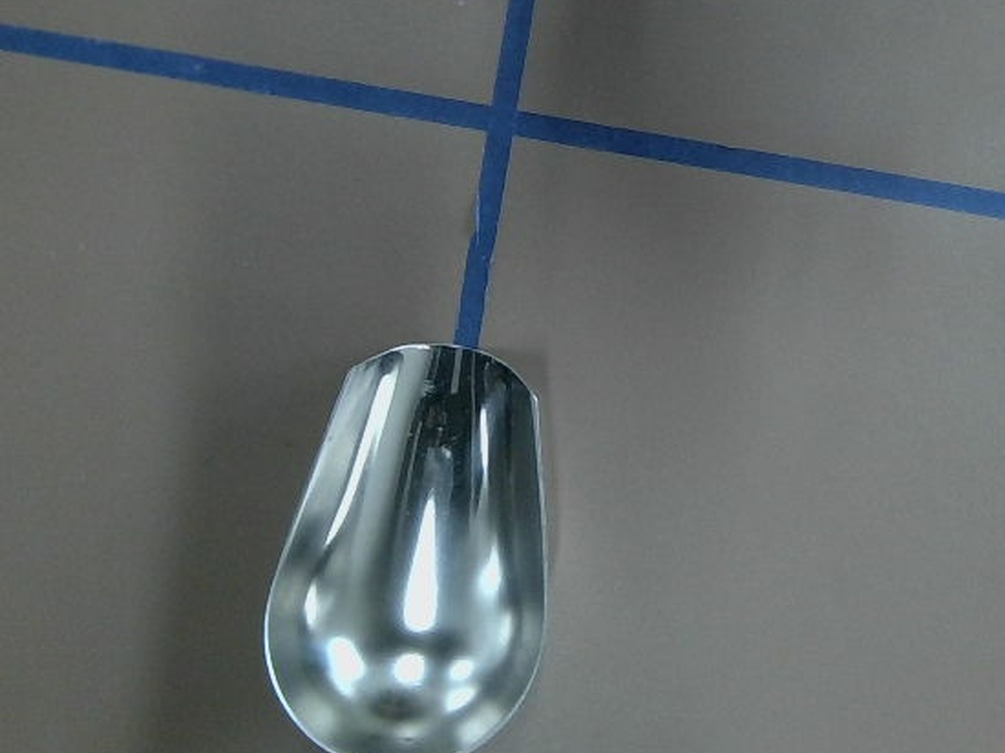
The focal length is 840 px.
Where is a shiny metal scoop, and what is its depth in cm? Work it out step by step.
Pixel: (404, 622)
Edges: (276, 568), (545, 568)
Span in pixels = 545 - 276 = 269 px
Actual span: about 9.6 cm
Depth = focal length * actual span / span in pixels = 840 * 9.6 / 269 = 30.0 cm
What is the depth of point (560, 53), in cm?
32.7
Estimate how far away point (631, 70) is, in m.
0.328
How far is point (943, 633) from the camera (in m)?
0.341
